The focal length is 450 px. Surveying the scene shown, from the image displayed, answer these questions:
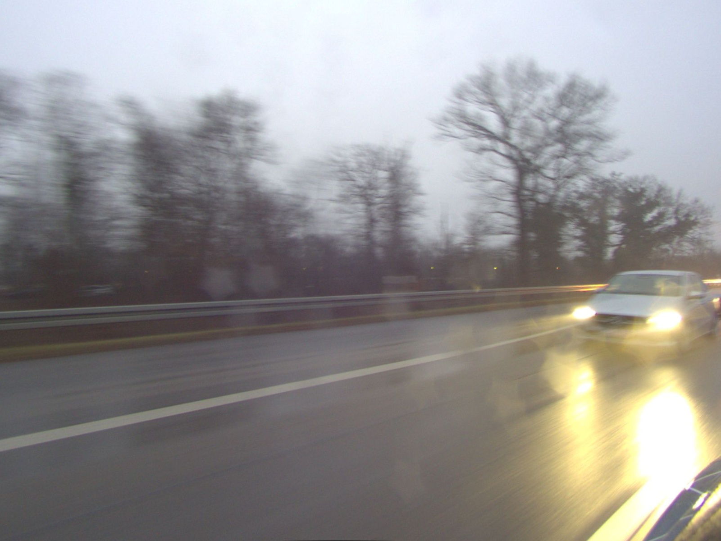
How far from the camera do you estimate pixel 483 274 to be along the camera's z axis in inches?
1968

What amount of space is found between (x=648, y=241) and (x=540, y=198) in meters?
35.7

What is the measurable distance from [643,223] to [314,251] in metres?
58.8

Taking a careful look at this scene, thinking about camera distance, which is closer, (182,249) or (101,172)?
(182,249)

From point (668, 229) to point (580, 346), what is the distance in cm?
7385

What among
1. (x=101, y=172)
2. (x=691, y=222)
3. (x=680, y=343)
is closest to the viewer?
(x=680, y=343)

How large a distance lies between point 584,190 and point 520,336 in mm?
41188

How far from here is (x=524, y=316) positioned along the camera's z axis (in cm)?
1445

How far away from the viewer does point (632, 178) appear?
7150cm

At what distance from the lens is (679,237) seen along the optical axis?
64160 mm

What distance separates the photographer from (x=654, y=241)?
69.3 metres

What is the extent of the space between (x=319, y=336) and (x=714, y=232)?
74.6m

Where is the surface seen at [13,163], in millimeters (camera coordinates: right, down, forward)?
(-26135, -7728, 32423)

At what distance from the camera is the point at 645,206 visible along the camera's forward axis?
72301 millimetres

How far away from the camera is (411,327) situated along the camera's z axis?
11.6 meters

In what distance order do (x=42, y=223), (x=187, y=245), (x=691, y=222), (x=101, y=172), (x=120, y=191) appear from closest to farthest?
(x=120, y=191) → (x=187, y=245) → (x=42, y=223) → (x=101, y=172) → (x=691, y=222)

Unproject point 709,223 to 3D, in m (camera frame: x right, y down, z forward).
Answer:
(49.04, -6.30, 65.19)

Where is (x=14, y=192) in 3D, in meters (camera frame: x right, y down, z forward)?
(-28.88, -6.28, 35.97)

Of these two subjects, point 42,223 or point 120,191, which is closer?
point 120,191

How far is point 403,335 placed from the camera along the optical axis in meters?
9.87

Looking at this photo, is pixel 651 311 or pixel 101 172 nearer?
pixel 651 311

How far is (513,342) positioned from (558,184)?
46.2 m

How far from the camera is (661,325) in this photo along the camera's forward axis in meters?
8.36
